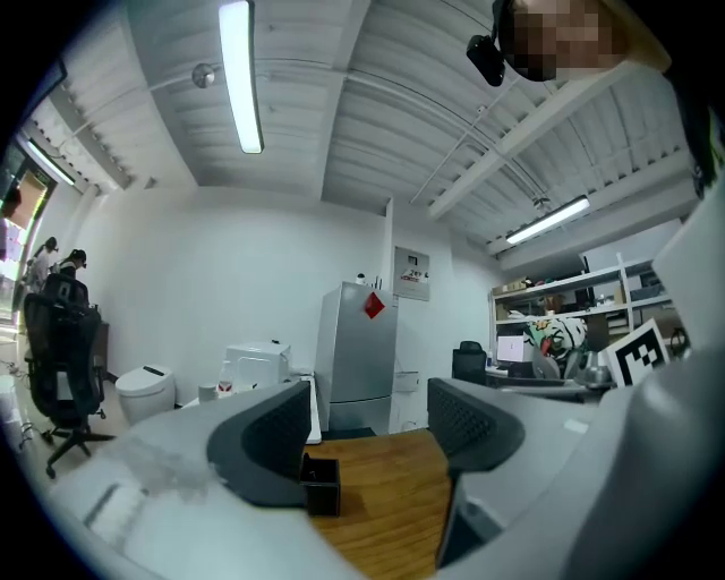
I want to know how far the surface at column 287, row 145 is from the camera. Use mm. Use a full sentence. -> The estimated depth of the surface at column 287, row 145 from the camera is 1330 millimeters.
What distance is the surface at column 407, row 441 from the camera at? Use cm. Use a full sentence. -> The surface at column 407, row 441 is at a depth of 53.4 centimeters.
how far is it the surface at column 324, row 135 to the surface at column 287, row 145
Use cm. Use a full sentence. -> distance from the surface at column 324, row 135 to the surface at column 287, row 145 is roughly 54.0 centimeters
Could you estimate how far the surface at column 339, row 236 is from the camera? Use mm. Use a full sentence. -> The surface at column 339, row 236 sits 1866 millimeters from the camera.
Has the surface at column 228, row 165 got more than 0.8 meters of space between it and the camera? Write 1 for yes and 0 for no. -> 1
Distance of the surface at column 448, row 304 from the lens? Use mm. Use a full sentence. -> Seen from the camera, the surface at column 448, row 304 lies at a depth of 1863 millimeters.
